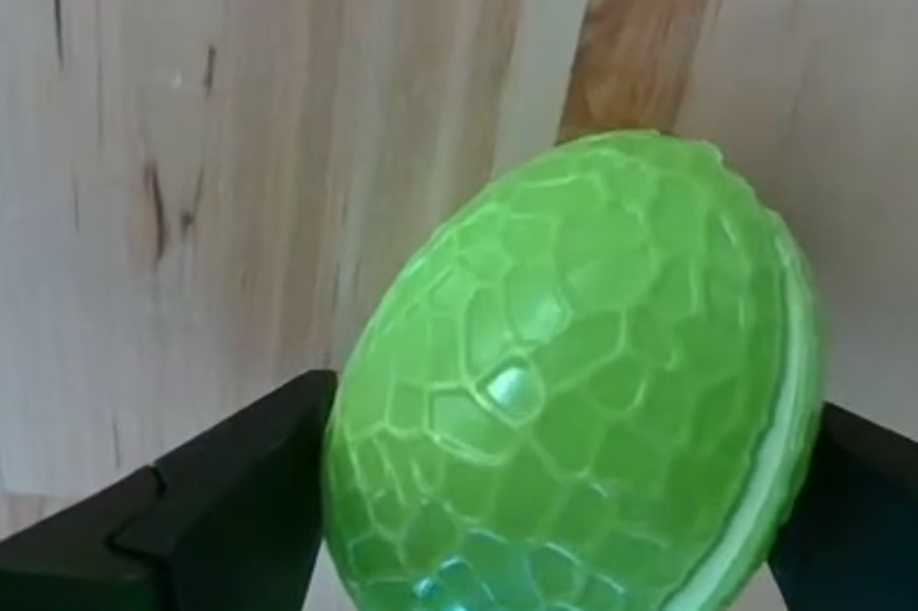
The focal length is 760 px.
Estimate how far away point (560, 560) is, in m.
0.072
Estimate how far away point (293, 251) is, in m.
0.105
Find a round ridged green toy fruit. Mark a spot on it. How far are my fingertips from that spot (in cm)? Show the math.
Where the fingertips would meet: pixel (551, 411), depth ~ 11.0 cm
Round ridged green toy fruit: pixel (577, 415), depth ~ 7.0 cm
Ahead = object depth - fingertip depth = 7.0 - 11.0 = -4.0 cm
Right of the fingertips ~ -0.1 cm
Down from the fingertips ~ -0.6 cm
Total distance = sqrt(ahead**2 + right**2 + down**2) = sqrt((-4.0)**2 + (-0.1)**2 + (-0.6)**2) = 4.0 cm
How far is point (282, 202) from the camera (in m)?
0.102
